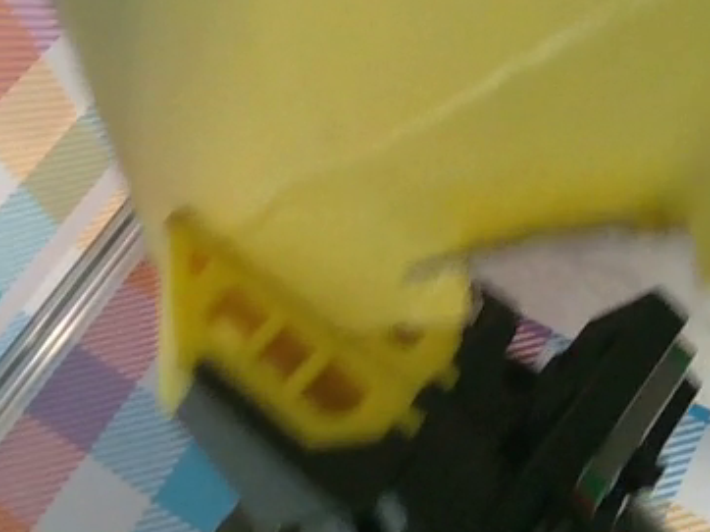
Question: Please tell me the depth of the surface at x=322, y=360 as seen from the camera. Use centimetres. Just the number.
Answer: 13.1

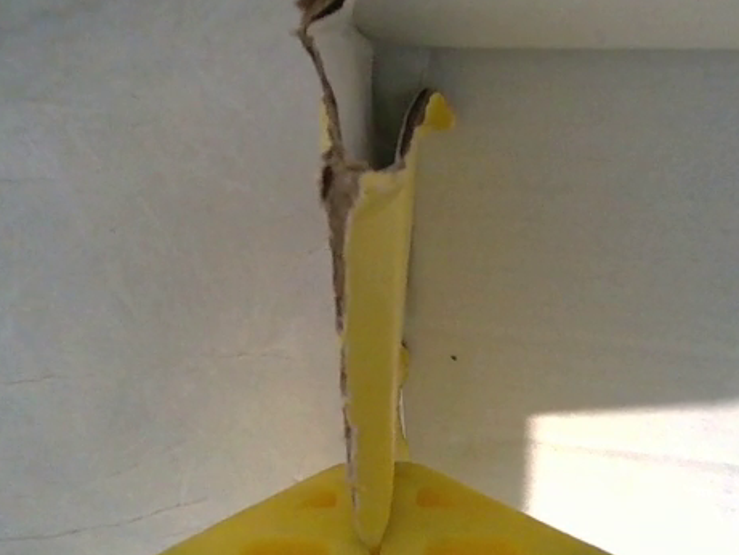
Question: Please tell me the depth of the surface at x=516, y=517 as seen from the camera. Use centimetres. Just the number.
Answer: 7.5

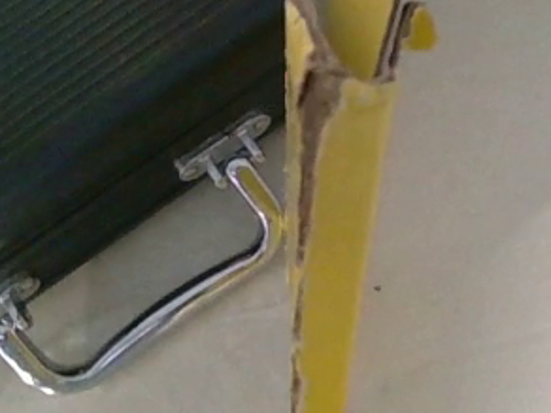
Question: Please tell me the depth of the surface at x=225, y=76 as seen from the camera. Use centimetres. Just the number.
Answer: 22.4

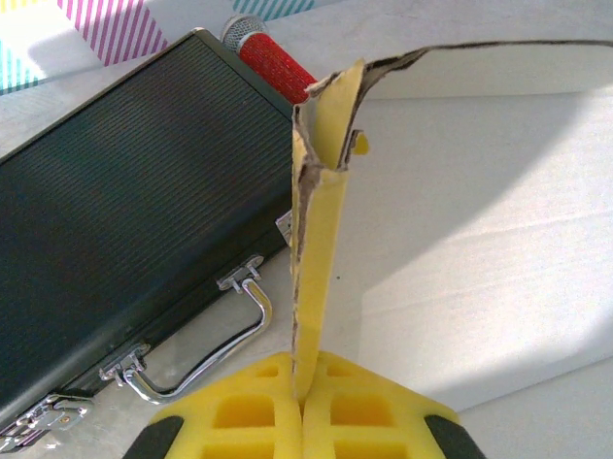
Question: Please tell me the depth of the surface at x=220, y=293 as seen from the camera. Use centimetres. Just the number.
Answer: 26.4

